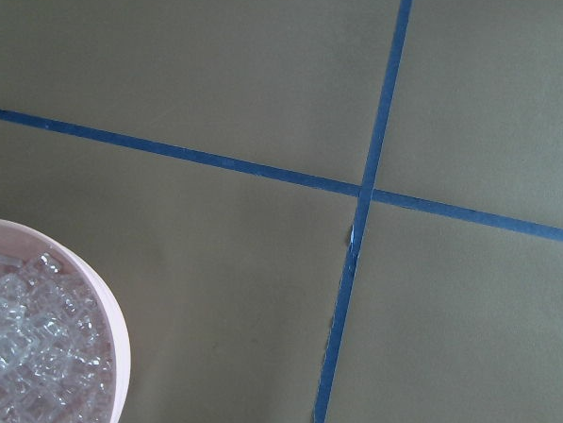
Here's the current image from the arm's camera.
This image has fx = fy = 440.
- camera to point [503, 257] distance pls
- 35.7 centimeters
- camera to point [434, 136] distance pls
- 37.5 centimeters
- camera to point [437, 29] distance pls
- 39.0 centimeters
